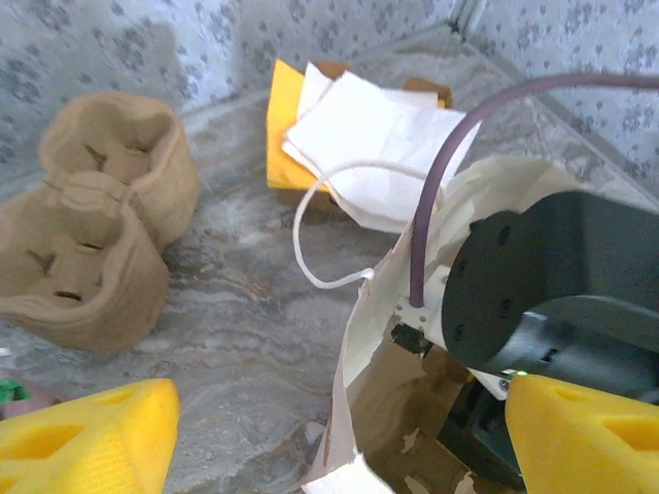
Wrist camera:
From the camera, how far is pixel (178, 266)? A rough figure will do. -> 44 cm.
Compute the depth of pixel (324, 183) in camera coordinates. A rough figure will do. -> 44 cm.
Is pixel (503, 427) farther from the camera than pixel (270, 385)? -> No.
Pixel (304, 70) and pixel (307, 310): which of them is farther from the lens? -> Pixel (304, 70).
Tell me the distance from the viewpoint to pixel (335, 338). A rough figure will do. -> 43 cm.
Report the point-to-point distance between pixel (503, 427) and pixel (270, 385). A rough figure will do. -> 24 cm.
